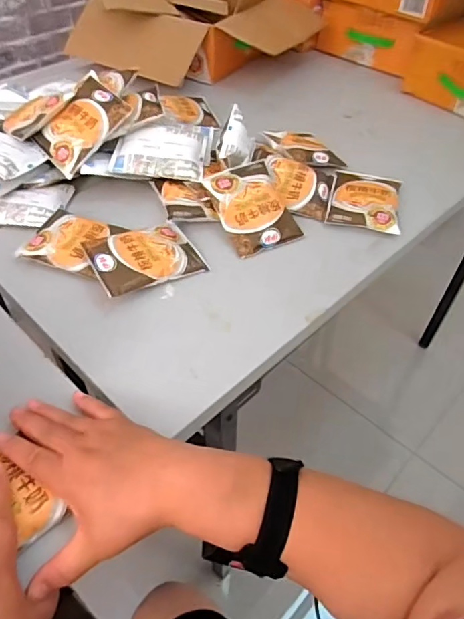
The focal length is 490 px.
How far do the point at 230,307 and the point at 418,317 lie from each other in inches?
47.03

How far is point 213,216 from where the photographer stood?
0.655m

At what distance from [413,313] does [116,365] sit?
1.331 m

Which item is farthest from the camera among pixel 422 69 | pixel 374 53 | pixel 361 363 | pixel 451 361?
pixel 361 363

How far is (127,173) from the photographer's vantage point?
679mm

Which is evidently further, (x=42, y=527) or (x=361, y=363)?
(x=361, y=363)

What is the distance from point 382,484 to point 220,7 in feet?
4.124

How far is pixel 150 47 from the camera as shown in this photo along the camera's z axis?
0.964m

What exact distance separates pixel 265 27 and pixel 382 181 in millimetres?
447

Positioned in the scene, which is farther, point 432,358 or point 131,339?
point 432,358

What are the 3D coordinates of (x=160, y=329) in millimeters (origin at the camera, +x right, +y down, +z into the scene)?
(-79, 23, 540)

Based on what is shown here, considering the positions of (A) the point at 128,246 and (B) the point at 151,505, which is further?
(A) the point at 128,246

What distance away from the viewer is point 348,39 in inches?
44.08

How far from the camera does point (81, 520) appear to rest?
36.9 cm

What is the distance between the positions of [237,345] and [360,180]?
352 mm

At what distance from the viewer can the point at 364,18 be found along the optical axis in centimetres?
108.7

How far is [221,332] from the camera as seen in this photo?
1.798 feet

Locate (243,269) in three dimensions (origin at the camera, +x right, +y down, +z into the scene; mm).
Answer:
(15, -50, 615)

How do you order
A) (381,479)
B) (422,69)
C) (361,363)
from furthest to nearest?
1. (361,363)
2. (381,479)
3. (422,69)

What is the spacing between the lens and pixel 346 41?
112.4 cm

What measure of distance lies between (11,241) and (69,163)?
0.131 metres

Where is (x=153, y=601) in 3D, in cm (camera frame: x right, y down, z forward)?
(-10.2, 37.7, 62.9)

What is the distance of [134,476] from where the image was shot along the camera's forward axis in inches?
14.50
